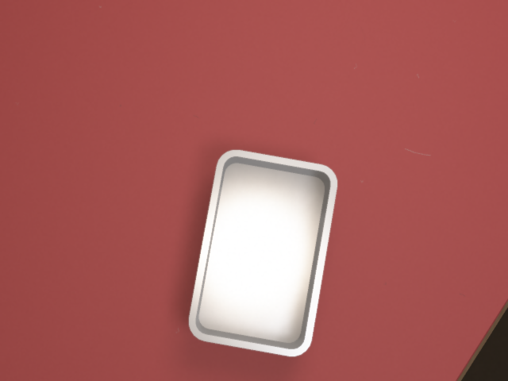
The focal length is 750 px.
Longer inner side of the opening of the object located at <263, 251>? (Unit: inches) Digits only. 7.1
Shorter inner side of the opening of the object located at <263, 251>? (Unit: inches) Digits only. 4.3
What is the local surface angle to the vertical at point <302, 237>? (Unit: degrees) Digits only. 90
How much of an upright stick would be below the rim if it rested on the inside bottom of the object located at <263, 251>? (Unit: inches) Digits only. 2.2
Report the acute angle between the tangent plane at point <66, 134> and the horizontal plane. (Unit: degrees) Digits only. 0
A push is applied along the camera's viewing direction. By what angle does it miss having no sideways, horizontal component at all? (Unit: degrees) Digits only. 5
